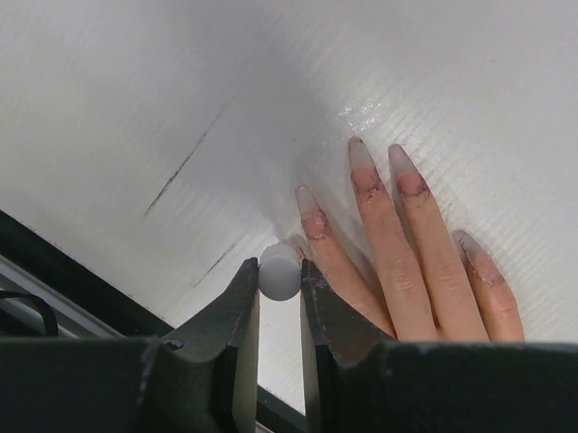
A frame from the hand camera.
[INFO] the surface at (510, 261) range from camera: 7.4 in
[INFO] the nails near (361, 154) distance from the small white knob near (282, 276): 2.5 in
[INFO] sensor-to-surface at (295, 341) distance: 8.2 in
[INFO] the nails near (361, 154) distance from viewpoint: 6.6 in
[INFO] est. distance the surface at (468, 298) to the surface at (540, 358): 5.7 in
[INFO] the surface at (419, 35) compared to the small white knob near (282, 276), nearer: The small white knob near (282, 276)
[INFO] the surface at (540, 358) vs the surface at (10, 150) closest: The surface at (540, 358)
